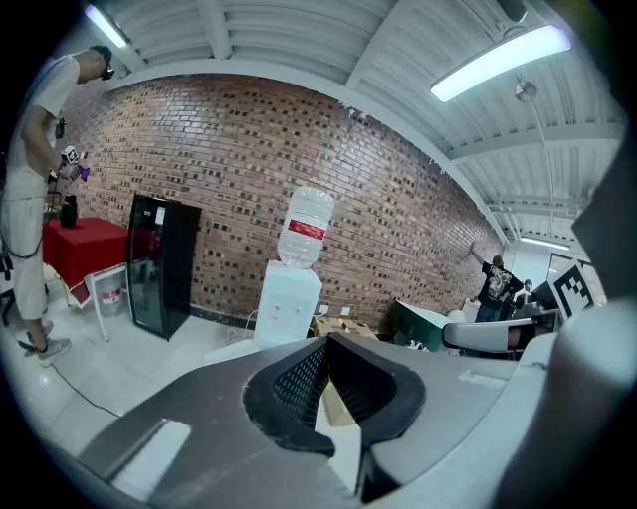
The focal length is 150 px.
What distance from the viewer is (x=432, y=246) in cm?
164.1

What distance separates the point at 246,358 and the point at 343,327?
1.445 metres

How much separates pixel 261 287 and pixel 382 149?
1756mm

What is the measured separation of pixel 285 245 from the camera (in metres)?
0.745

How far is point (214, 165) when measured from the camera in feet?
3.146

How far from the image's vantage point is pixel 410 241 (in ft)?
5.030

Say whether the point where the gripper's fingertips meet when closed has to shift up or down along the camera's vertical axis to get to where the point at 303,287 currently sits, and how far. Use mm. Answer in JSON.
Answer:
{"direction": "down", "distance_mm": 106}

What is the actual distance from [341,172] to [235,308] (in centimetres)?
155.9

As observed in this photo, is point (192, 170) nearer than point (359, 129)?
Yes

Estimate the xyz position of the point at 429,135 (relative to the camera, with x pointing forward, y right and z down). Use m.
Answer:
(1.303, 1.338, -1.482)

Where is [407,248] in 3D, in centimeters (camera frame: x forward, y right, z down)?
(154.1, 97.2, -8.7)

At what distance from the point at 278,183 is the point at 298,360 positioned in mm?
1270

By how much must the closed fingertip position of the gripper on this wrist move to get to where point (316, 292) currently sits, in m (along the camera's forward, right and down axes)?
(0.648, -0.031, 0.137)

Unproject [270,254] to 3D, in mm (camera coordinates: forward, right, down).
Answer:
(1222, -422, -7)

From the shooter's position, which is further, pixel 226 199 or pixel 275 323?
pixel 226 199

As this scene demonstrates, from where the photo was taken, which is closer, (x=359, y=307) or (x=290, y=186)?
(x=290, y=186)

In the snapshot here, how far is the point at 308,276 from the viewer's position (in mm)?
782

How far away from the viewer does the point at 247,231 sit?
1.140 meters

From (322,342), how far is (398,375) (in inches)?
2.27

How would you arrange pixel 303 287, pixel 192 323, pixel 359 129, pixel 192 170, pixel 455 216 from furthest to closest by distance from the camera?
pixel 455 216 → pixel 359 129 → pixel 192 323 → pixel 192 170 → pixel 303 287

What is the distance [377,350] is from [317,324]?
1.313m

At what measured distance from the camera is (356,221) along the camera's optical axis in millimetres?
1334

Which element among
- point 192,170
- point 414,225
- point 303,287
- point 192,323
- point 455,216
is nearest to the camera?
point 303,287

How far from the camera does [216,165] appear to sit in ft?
3.160

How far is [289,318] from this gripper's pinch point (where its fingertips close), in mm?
746

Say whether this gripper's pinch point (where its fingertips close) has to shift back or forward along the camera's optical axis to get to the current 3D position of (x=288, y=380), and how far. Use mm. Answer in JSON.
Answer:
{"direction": "back", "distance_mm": 51}

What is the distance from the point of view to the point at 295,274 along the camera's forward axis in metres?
0.741
